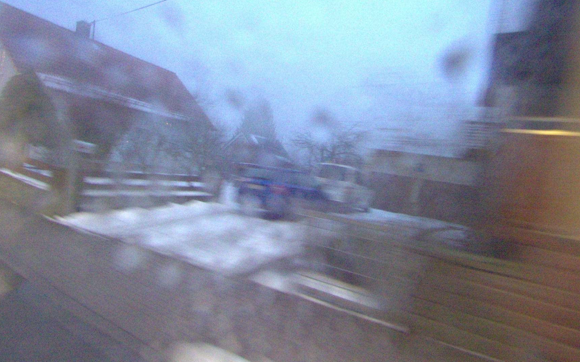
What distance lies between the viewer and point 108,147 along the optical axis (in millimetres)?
12749

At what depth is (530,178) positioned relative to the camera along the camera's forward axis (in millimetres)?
3100

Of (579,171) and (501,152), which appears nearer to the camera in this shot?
(579,171)

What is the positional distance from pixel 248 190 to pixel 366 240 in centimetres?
517

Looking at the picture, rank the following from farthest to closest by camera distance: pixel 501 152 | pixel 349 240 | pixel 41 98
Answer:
pixel 41 98, pixel 349 240, pixel 501 152

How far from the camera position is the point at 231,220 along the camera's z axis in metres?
8.05

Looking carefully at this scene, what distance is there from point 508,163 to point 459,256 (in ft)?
3.28

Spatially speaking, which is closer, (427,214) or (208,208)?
(427,214)

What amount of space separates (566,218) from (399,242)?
4.73 feet

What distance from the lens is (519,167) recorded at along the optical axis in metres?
3.20

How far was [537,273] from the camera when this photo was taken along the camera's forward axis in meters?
2.94

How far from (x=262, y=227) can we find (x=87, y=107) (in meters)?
8.54

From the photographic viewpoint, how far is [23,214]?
663 cm

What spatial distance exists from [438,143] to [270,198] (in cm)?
563

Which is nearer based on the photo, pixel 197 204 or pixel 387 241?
pixel 387 241

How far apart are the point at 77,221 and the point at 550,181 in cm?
729

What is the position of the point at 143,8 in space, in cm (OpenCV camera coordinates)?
(-46, -52, 104)

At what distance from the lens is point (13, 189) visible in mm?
7541

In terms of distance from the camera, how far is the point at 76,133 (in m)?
12.3

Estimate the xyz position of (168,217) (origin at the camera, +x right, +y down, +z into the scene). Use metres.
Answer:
(-2.81, 0.81, 7.70)

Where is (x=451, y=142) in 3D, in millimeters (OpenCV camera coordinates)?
(1740, -401, 3625)

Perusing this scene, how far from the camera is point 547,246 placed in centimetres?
291

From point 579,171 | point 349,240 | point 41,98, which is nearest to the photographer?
point 579,171
